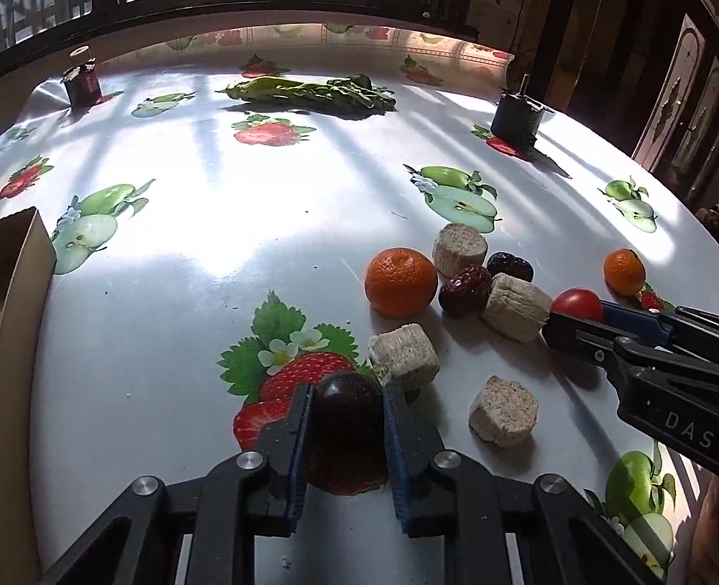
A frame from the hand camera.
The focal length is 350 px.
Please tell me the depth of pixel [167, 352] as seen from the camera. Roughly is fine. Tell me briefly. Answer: The camera is 13 cm from pixel [167, 352].
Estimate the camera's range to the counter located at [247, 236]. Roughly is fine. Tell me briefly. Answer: About 18 cm.
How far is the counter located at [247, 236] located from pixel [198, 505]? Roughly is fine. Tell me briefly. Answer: Roughly 15 cm.
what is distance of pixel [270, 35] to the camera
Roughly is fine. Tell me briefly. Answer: Looks like 43 cm.
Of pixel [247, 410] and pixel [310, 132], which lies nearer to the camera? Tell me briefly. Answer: Pixel [247, 410], I think.
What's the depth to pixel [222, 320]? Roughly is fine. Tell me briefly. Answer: That's 14 cm.
